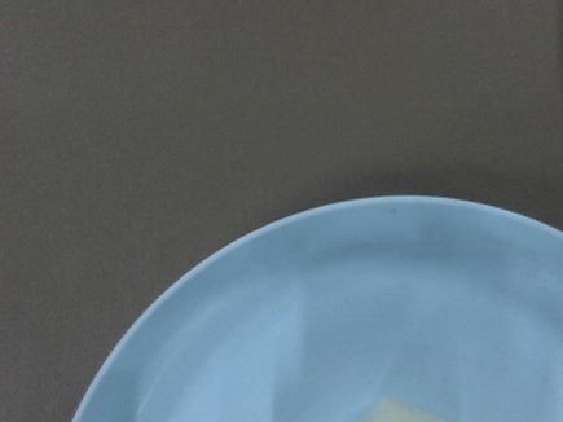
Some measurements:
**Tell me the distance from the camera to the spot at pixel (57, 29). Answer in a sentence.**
The estimated depth of the spot at pixel (57, 29) from the camera is 0.188 m.

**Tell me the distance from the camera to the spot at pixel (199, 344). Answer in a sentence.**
Along the camera's viewing axis, the spot at pixel (199, 344) is 0.171 m out.

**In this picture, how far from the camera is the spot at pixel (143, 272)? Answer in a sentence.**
From the lens, the spot at pixel (143, 272) is about 0.182 m away.

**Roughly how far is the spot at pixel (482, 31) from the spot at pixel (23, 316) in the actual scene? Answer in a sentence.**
Taking depth into account, the spot at pixel (482, 31) and the spot at pixel (23, 316) are 0.161 m apart.

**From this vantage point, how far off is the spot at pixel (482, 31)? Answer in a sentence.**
Along the camera's viewing axis, the spot at pixel (482, 31) is 0.177 m out.

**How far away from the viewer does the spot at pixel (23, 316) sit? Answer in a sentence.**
The spot at pixel (23, 316) sits 0.184 m from the camera.

